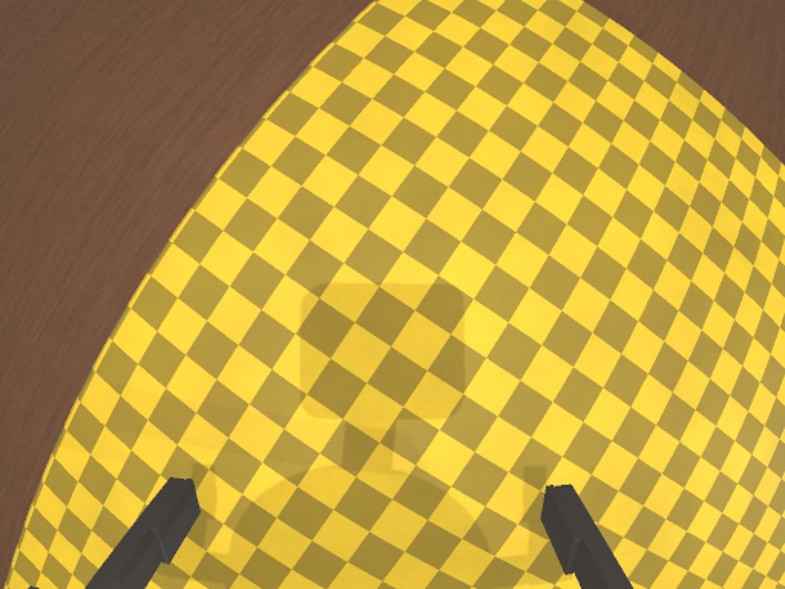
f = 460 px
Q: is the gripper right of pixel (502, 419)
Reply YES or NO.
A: NO
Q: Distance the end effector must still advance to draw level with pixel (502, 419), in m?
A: The axial distance from the jaws to pixel (502, 419) is 0.028 m.
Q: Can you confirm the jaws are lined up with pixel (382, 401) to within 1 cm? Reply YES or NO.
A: NO
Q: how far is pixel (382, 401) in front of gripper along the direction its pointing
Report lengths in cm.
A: The forward offset of pixel (382, 401) from the gripper's fingertips along the gripper's pointing direction is 2.9 cm.
